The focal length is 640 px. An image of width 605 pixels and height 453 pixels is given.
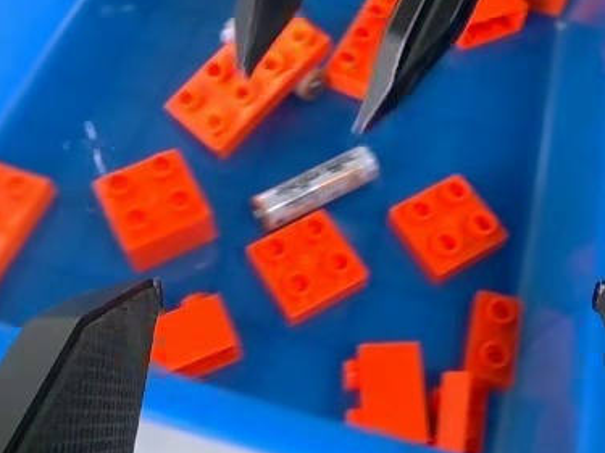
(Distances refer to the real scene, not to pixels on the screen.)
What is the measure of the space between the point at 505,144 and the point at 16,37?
0.623 feet

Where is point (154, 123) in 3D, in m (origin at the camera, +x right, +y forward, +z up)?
(-0.057, 0.247, 0.039)

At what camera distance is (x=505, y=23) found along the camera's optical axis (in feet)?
0.880

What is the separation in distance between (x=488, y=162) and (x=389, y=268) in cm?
6.0

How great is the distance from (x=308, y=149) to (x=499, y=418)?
11.8 centimetres

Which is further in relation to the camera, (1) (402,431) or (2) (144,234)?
(2) (144,234)

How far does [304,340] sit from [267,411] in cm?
6.3

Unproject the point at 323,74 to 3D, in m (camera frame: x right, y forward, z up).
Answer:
(0.008, 0.250, 0.059)

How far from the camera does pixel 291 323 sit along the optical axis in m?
0.203

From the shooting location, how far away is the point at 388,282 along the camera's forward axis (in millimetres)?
215

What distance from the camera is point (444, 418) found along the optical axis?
179mm

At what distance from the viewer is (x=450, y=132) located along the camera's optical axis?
0.247 meters

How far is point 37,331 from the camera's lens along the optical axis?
0.075 m

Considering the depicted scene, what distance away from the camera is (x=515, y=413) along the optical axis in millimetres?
183

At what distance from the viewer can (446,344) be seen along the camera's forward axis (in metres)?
0.203

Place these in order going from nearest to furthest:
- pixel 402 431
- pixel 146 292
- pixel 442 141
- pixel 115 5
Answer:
1. pixel 146 292
2. pixel 402 431
3. pixel 442 141
4. pixel 115 5

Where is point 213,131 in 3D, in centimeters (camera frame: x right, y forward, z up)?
(-3.2, 23.1, 3.4)

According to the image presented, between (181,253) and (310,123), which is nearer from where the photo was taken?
(181,253)

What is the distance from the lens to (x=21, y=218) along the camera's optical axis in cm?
21.4

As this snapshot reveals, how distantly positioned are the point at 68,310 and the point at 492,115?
0.207m

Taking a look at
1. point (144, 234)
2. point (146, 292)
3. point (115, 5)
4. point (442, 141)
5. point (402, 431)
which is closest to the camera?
point (146, 292)

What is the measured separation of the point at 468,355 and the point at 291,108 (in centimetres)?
11.8

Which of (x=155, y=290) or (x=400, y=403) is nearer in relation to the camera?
(x=155, y=290)
